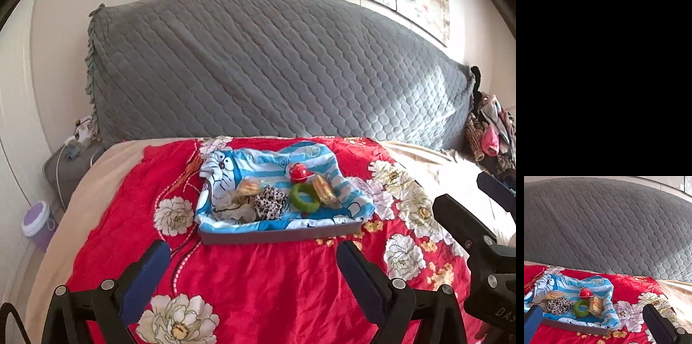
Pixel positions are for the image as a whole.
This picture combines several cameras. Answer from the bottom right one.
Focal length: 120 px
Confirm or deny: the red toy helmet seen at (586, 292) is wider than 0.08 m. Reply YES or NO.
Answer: NO.
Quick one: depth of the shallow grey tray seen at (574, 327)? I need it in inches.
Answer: 13.1 in.
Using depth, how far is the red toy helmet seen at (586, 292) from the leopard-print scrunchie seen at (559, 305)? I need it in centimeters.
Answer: 11.6 cm.
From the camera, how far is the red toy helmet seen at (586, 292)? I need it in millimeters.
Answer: 453 mm.
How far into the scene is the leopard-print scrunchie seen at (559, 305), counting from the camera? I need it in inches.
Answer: 14.9 in.
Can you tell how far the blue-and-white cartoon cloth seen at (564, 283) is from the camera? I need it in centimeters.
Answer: 53.0 cm.
